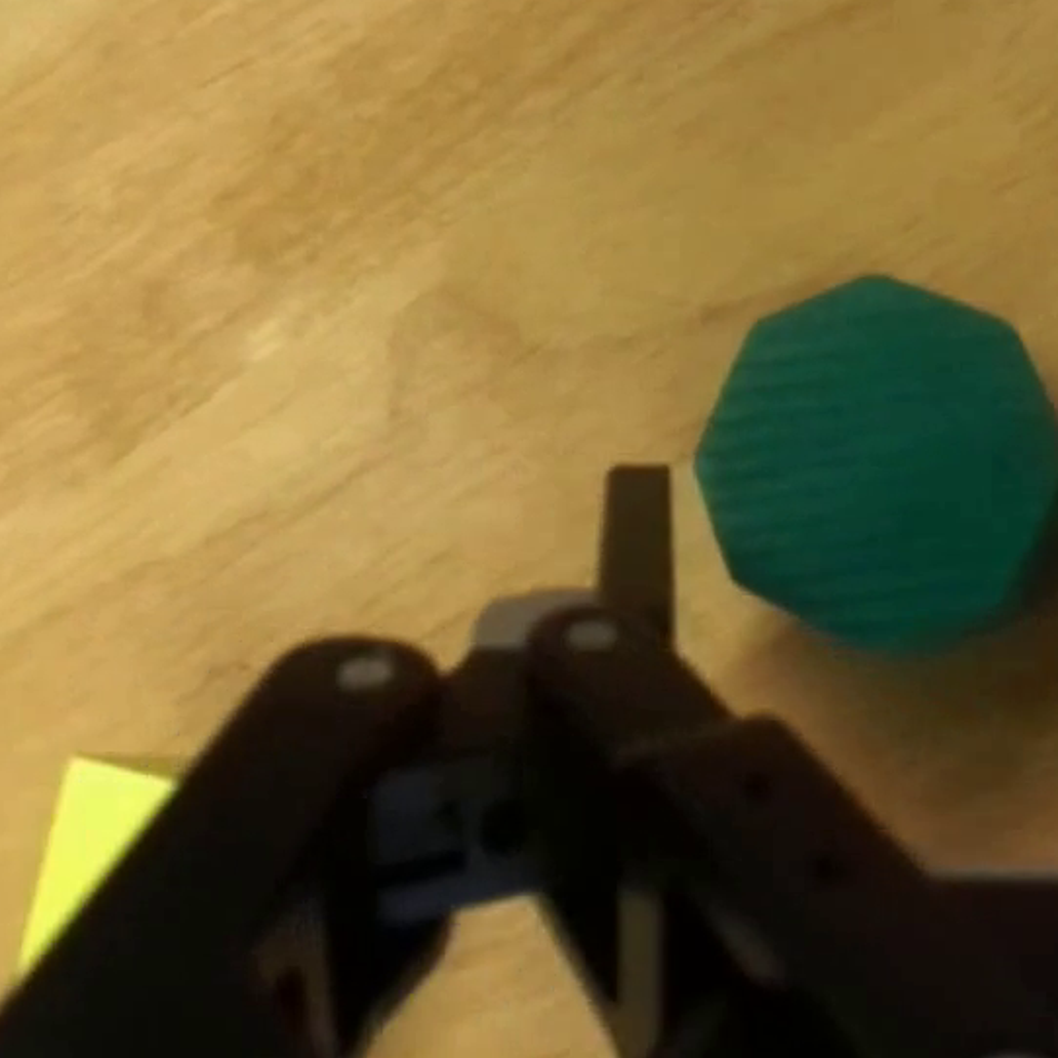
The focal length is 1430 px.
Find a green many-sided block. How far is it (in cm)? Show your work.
Pixel: (887, 463)
Opposite edges: (822, 631), (962, 303)
Span in pixels = sqrt((962 - 822)^2 + (631 - 303)^2) = 357 px
Actual span ≈ 3.7 cm
Depth = focal length * actual span / span in pixels = 1430 * 3.7 / 357 = 14.8 cm
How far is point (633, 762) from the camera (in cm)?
9.8
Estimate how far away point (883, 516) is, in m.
0.143
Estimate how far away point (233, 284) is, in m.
0.224
